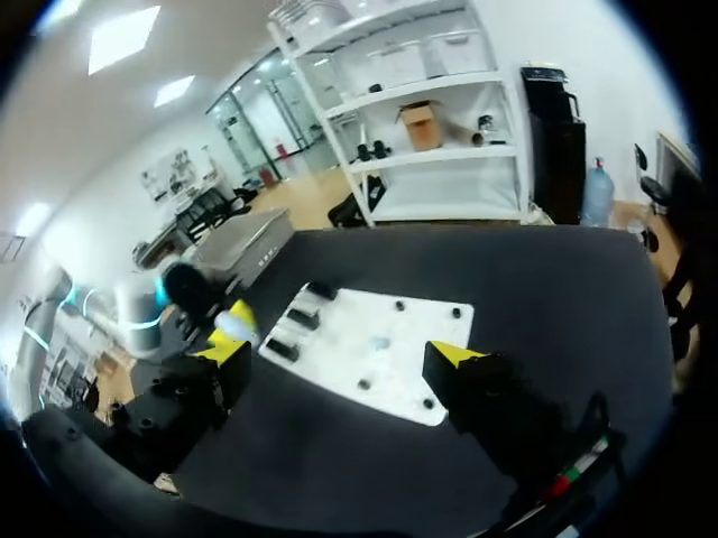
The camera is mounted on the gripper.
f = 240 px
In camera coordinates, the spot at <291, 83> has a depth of 2522 millimeters.
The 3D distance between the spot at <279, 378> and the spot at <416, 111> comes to 1337 millimeters.
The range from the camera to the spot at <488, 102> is 1104 millimeters.
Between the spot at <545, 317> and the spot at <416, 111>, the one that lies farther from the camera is the spot at <416, 111>.
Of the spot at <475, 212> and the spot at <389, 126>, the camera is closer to the spot at <475, 212>.
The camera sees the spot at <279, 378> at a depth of 308 millimeters.
